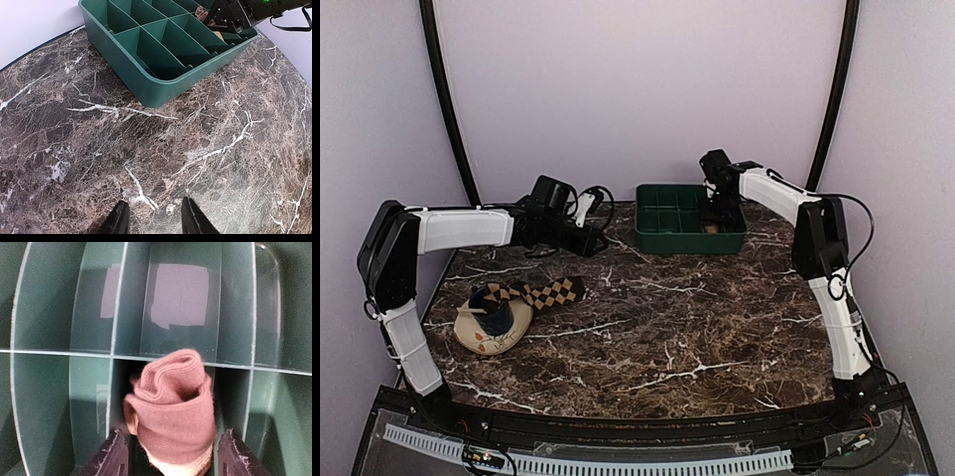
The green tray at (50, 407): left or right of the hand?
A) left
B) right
A
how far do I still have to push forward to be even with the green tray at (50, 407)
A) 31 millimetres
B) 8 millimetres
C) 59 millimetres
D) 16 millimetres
A
